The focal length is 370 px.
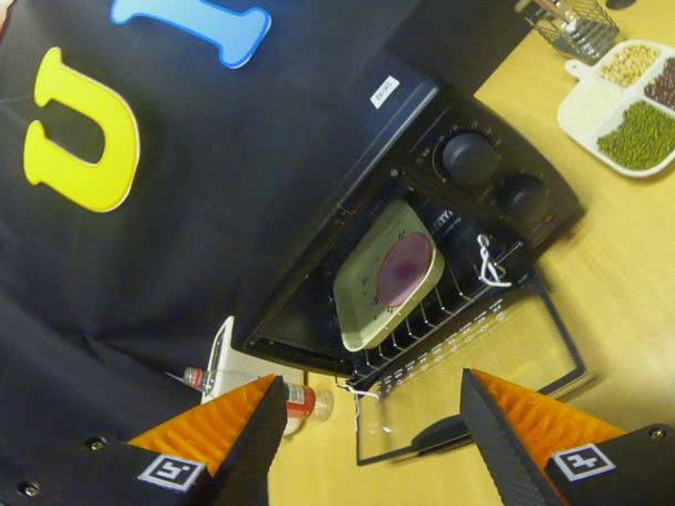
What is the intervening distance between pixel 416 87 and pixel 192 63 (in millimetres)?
439

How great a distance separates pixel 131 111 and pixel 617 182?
2.306 ft

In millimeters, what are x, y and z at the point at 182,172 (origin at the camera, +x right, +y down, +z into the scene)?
(-289, -162, 603)

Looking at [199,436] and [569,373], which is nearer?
[199,436]

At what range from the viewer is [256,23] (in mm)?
412

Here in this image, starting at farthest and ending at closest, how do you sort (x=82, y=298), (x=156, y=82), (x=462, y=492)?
1. (x=82, y=298)
2. (x=156, y=82)
3. (x=462, y=492)

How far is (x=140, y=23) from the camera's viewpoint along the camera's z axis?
1.291 ft

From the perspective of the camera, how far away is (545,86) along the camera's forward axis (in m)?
0.352

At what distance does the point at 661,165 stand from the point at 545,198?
109 mm

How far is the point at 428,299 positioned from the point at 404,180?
0.134m

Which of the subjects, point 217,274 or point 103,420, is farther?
point 103,420

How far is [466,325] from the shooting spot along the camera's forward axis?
0.954ft

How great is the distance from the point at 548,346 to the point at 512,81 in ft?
1.397

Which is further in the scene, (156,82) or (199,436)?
(156,82)

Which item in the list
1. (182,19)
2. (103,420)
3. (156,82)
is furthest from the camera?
(103,420)

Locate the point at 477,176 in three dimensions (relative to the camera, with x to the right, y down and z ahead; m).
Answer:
(0.089, -0.055, 0.209)

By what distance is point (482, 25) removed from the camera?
1.333 feet

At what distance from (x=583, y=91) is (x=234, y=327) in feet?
1.559

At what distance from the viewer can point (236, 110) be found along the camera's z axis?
526 millimetres

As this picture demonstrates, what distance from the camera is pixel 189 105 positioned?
51.0cm

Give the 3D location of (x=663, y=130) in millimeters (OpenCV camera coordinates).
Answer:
(265, -109, 182)

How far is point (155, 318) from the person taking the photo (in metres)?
0.797

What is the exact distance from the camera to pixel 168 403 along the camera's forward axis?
36.42 inches
